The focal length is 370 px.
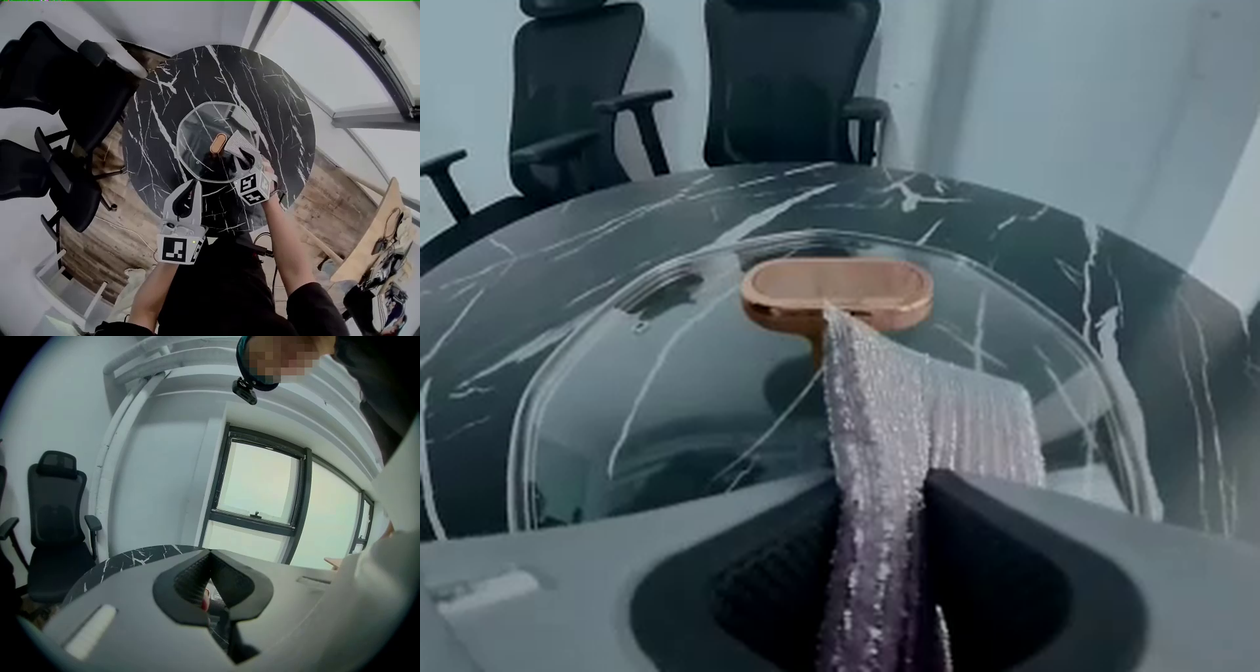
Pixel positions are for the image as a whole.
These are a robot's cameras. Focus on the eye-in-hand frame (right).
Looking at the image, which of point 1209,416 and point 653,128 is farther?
point 653,128

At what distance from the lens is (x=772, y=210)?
0.356 meters

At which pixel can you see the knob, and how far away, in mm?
(838, 294), 137 mm

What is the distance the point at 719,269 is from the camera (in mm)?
274

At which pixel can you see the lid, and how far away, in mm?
(645, 390), 189 mm

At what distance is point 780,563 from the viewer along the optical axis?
0.249 feet

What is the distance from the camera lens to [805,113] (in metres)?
0.993

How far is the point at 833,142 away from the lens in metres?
1.035

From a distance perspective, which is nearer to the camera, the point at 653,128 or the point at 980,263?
the point at 980,263

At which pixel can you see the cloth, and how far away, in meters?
(907,444), 0.108 meters

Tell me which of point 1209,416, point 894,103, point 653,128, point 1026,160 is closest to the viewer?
point 1209,416

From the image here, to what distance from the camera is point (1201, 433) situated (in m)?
0.160

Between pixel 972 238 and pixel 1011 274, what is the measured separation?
6.6 centimetres

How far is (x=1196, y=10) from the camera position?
202 millimetres

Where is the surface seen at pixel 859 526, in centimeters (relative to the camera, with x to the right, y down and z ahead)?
(0.4, 5.1, 9.6)

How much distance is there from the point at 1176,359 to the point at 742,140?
118.5cm

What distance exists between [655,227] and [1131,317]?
413mm

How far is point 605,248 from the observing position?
0.292m

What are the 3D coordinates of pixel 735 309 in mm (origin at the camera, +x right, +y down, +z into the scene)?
(-67, -16, 241)

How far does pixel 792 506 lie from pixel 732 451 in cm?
9.0
